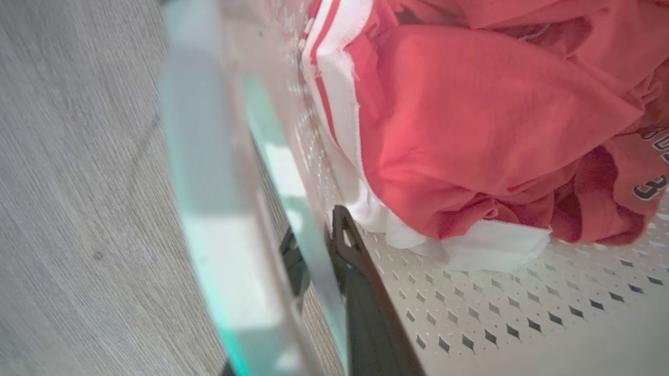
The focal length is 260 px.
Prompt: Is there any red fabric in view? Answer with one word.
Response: Yes

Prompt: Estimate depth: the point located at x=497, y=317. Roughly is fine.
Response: About 0.16 metres

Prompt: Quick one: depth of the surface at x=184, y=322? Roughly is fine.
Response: About 0.30 metres

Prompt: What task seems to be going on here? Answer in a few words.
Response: Handling a laundry basket

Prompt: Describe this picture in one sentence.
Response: A dark gripper is at the rim of a pale plastic basket with diamond-shaped holes that holds red and white clothes, with a grey wood-look floor beside it.

